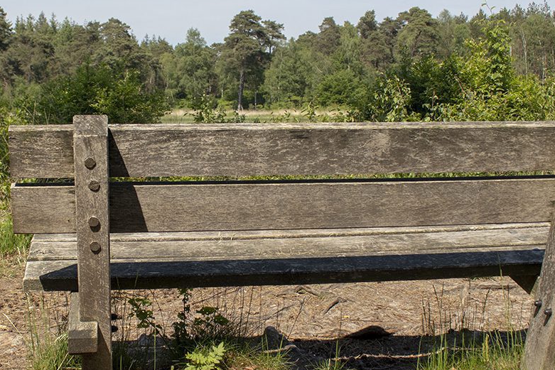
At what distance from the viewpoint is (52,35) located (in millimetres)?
60416

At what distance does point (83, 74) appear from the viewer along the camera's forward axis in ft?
29.9

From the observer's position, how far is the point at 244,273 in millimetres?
2808

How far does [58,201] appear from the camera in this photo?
2498 millimetres

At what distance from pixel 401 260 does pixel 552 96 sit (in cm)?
534

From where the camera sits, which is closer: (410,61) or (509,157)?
(509,157)

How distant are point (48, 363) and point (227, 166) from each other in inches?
54.1

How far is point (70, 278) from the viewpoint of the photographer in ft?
8.67

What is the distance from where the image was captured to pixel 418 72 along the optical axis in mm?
10035

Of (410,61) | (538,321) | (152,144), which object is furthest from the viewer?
(410,61)

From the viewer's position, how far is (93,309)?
8.61 ft

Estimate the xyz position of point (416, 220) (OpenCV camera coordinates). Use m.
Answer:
(0.56, 0.14, 2.78)

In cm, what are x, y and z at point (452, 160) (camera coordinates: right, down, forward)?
(69, -10, 274)

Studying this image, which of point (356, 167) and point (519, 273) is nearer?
point (356, 167)

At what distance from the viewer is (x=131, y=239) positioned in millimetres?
3214

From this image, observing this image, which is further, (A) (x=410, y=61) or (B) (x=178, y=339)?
(A) (x=410, y=61)

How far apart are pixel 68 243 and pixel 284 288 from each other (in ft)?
7.24

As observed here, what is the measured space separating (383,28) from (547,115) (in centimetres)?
7070

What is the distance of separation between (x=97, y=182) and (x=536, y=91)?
693 cm

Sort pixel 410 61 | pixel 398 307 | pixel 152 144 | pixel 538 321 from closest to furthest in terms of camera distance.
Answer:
pixel 152 144, pixel 538 321, pixel 398 307, pixel 410 61

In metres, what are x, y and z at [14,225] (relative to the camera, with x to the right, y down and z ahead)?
(-1.02, 0.16, 2.50)

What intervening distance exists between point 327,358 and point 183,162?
1.65m

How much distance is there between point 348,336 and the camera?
401 centimetres
